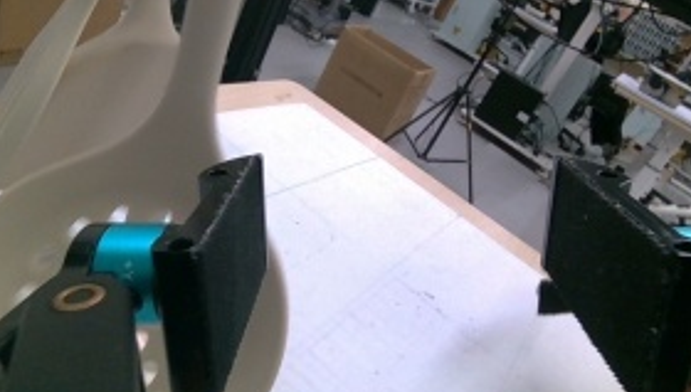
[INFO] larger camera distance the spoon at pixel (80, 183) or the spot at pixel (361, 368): the spot at pixel (361, 368)
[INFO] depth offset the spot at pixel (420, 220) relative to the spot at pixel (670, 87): -1982 mm
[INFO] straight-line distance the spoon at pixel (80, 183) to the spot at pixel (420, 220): 441 mm
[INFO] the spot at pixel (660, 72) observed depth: 2562 mm
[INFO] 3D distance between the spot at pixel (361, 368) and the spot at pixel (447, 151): 2358 mm
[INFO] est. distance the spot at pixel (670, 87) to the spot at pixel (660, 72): 87 mm
